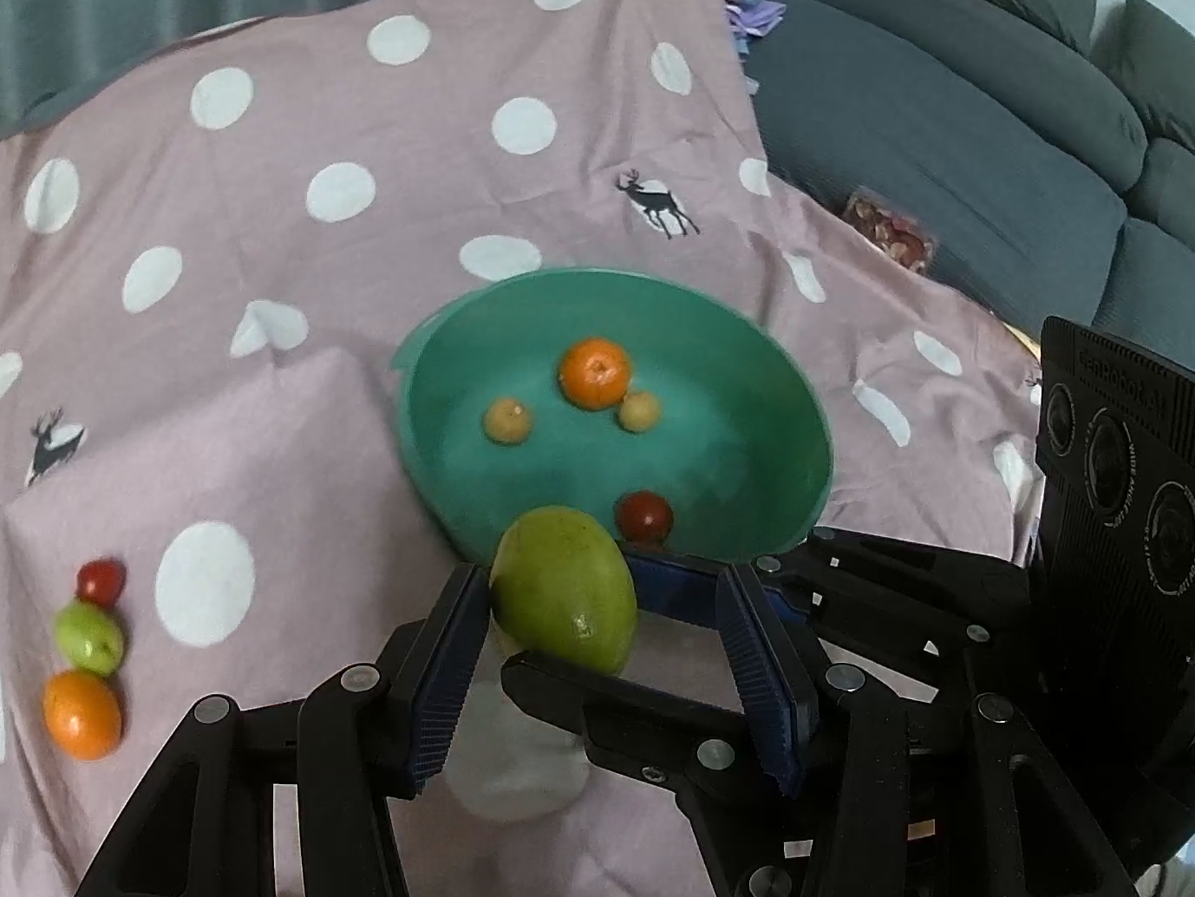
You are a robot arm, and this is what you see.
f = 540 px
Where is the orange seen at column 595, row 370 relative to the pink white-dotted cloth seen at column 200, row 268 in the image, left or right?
Right
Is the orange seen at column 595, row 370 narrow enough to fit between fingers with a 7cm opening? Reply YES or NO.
YES
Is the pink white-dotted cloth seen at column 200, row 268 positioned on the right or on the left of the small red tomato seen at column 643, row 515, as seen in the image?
Left
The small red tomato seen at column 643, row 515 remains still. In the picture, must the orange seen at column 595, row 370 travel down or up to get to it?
Down
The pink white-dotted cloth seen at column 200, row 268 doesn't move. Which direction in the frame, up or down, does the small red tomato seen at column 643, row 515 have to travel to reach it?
Up
